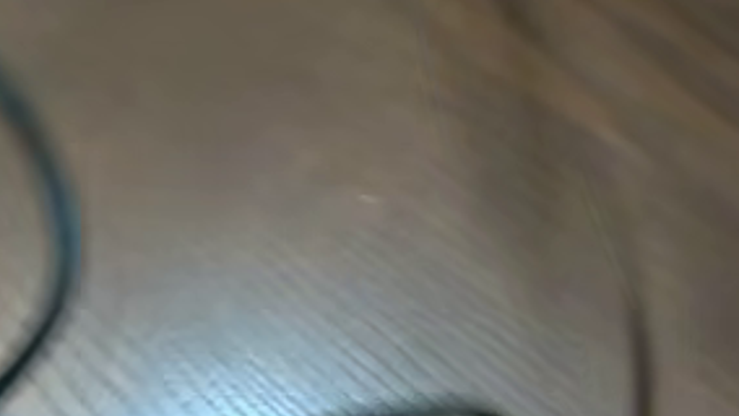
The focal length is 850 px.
**What's the z-distance of the point at (602, 14) from the camera? Reply in plain English.**
In this image, the depth of the point at (602, 14) is roughly 260 millimetres.

**From the camera's point of view, is the point at (415, 401) more than 100 millimetres away? True or false?**
true

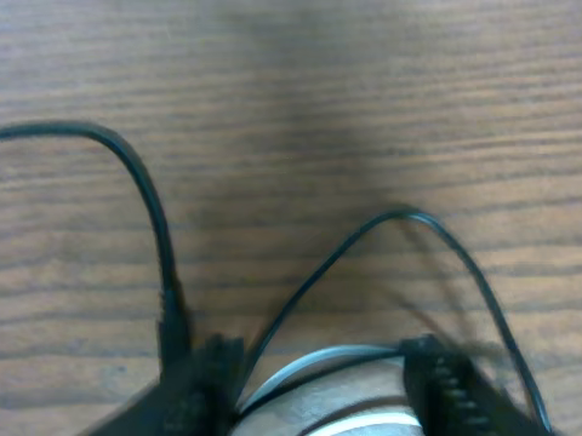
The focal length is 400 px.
**What's the z-distance of the point at (372, 85) from the camera? Reply in plain English.**
In this image, the depth of the point at (372, 85) is roughly 162 millimetres.

**From the camera's point of view, is the point at (495, 160) more than 80 millimetres away? True or false?**
true

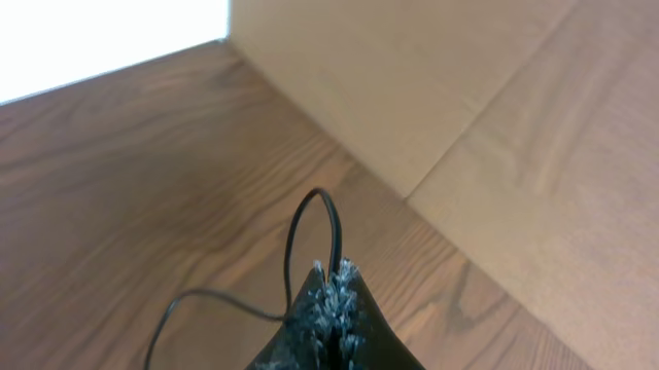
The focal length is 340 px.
**What's the z-distance of the point at (483, 117) from the camera? Reply in plain English.**
In this image, the depth of the point at (483, 117) is roughly 356 millimetres.

**From the camera's point of view, is the point at (530, 307) more than 910 millimetres away? True or false?**
false

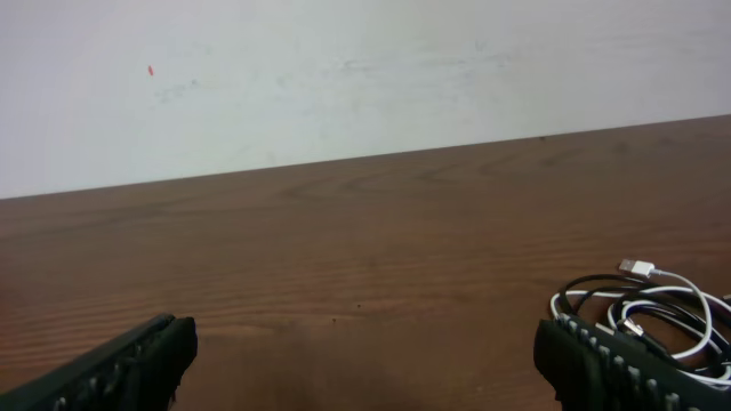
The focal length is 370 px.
**What's the z-distance of the point at (589, 267) from the camera? Reply in plain English.**
In this image, the depth of the point at (589, 267) is roughly 362 millimetres.

**From the camera's point of view, is the point at (459, 131) more than 310 millimetres away? True or false?**
true

